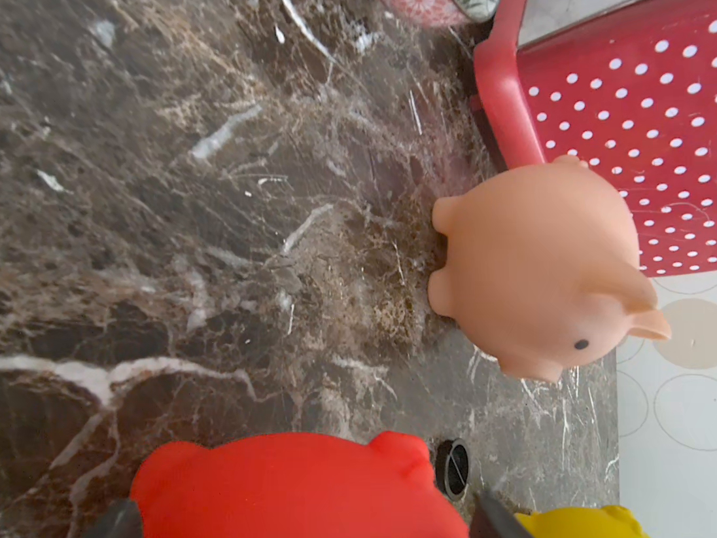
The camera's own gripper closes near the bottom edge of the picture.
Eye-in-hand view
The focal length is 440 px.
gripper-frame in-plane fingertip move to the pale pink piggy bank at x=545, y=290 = right 12.5 cm and down 2.1 cm
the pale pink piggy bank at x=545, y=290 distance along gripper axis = 13.6 cm
